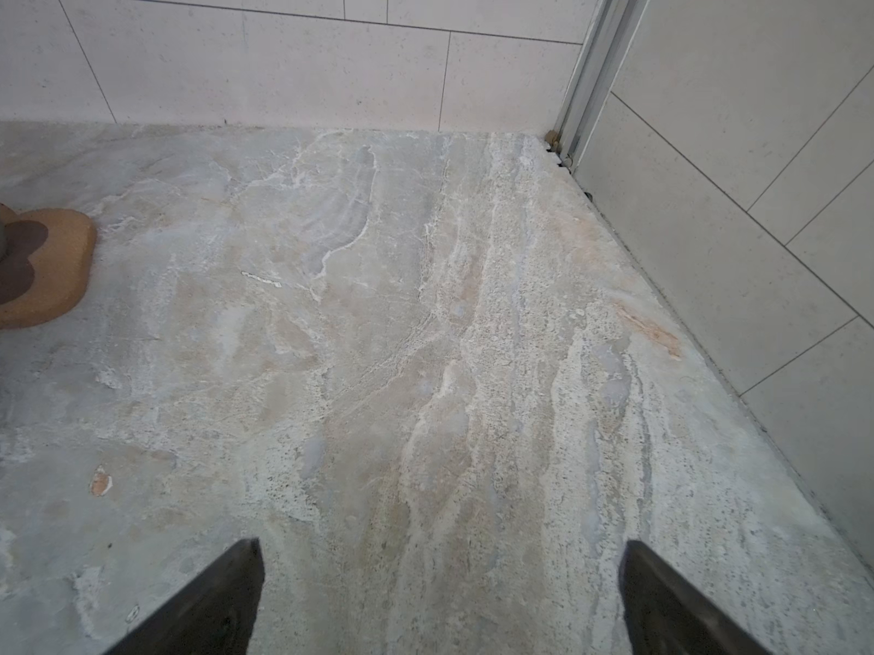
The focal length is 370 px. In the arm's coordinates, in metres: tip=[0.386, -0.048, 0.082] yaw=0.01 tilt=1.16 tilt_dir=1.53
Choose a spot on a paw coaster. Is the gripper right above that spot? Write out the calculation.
Paw coaster: pixel (39, 272)
Going straight down, the gripper lands at: (406, 607)
Offset right in the picture ≈ -0.214 m
Offset up in the picture ≈ 0.148 m
Picture right, in the arm's axes = (cos(yaw), sin(yaw)) = (cos(0.01), sin(0.01)) = (1.000, 0.010)
Picture up, in the arm's axes = (-sin(yaw), cos(yaw)) = (-0.010, 1.000)
Move = offset right × picture right + offset up × picture up = -0.214 × (1.000, 0.010) + 0.148 × (-0.010, 1.000) = (-0.215, 0.146) m
New position = tip + move = (0.386, -0.048) + (-0.215, 0.146) = (0.171, 0.098) m
Length of the move = √((-0.215)² + 0.146²) = 0.260 m
Lined up (within 0.02 m)? 0.260 ≥ 0.02, so no
